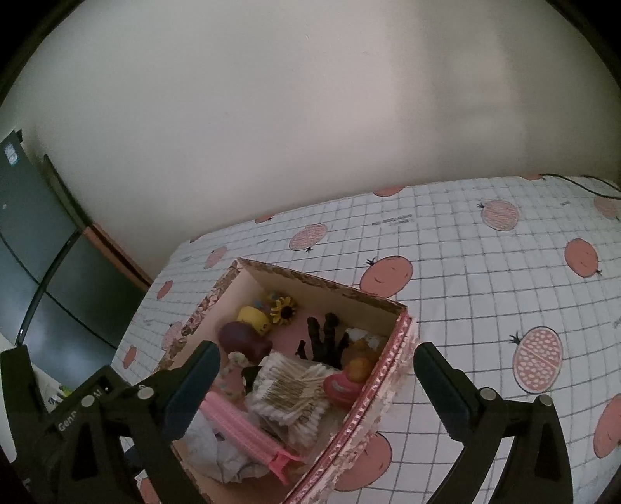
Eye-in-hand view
Where in the image can you see the table?

column 485, row 295

What's the z-distance of the wall @ column 311, row 116 from the camera? Roughly is fine. Answer in a sentence.

The distance from the camera to the wall @ column 311, row 116 comes out to 38 cm.

Depth of the spot at column 176, row 258 minus depth of the spot at column 463, row 150? Roughly is fine. Use a full sentence.

Seen from the camera, the spot at column 176, row 258 lies further off than the spot at column 463, row 150 by about 34 cm.

What is the true 3D distance from the spot at column 392, row 456 to the spot at column 167, row 102? Roughly is fine. Use a full sentence.

The spot at column 167, row 102 lies at a distance from the spot at column 392, row 456 of about 75 cm.

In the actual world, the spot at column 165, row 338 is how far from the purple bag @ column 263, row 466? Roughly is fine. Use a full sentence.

I can't tell, because I don't see any purple bag.

